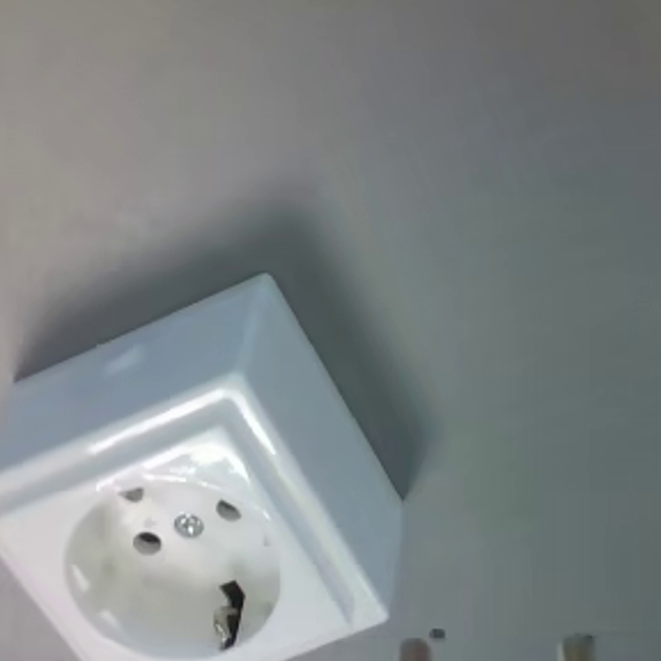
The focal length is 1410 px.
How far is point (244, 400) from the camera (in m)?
0.252
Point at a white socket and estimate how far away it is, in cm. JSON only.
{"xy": [180, 487], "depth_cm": 27.3}
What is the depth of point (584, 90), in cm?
26.8
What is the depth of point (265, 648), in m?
0.274
